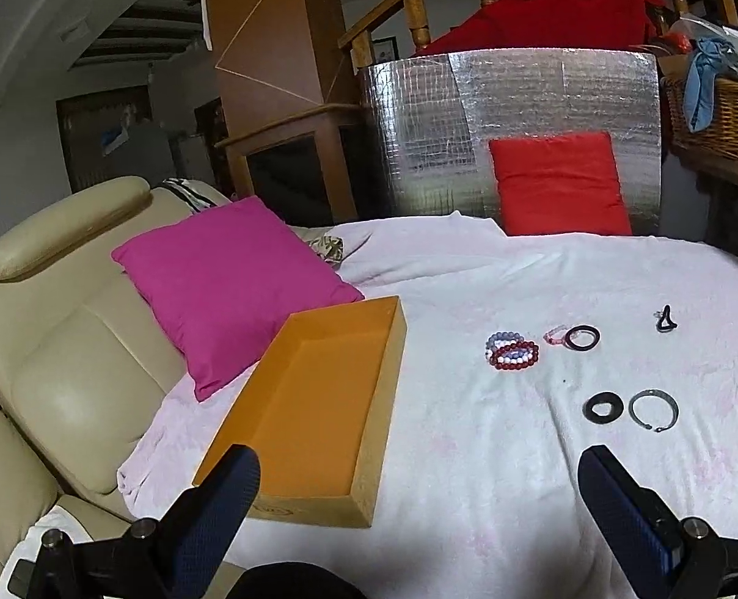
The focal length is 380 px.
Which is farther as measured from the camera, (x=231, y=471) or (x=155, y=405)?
(x=155, y=405)

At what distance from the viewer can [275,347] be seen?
58.3 centimetres

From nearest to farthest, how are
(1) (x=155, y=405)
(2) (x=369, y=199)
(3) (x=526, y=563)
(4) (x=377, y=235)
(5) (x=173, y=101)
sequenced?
(3) (x=526, y=563) → (1) (x=155, y=405) → (4) (x=377, y=235) → (2) (x=369, y=199) → (5) (x=173, y=101)

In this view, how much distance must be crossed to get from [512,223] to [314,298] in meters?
0.62

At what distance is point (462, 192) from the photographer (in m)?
1.25

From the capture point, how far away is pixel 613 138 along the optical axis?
0.96m

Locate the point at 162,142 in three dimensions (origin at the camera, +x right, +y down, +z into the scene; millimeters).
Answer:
(-2482, -1905, 3711)

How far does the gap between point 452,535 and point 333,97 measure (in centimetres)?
120.3

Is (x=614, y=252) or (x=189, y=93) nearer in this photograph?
(x=614, y=252)

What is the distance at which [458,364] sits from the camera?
0.51 m

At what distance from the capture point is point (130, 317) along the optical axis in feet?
2.03

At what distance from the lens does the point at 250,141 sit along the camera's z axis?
3.736 feet

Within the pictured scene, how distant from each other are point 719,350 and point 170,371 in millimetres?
926

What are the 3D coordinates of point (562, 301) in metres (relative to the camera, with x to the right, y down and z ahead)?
(0.331, -0.003, 0.587)

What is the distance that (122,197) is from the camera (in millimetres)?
769

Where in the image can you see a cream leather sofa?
(50, 348)

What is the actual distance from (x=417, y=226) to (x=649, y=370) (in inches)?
26.13

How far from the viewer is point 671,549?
4.5 centimetres
